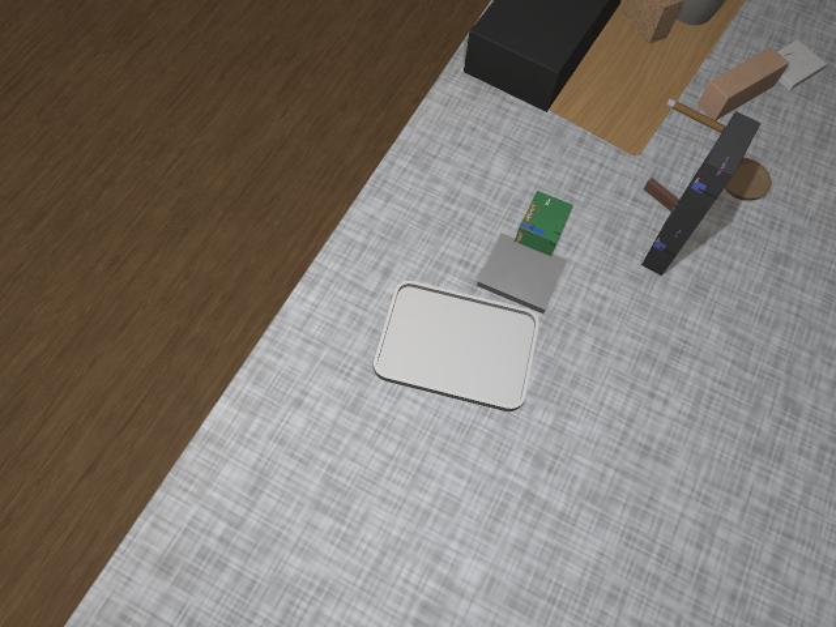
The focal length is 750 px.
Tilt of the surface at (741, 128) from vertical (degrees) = 90
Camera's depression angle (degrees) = 64
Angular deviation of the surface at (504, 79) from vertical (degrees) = 0
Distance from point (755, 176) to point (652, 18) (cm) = 28
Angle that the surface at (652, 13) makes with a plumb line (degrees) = 0
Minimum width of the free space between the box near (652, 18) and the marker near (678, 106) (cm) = 11
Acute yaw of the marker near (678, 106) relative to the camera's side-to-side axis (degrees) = 33
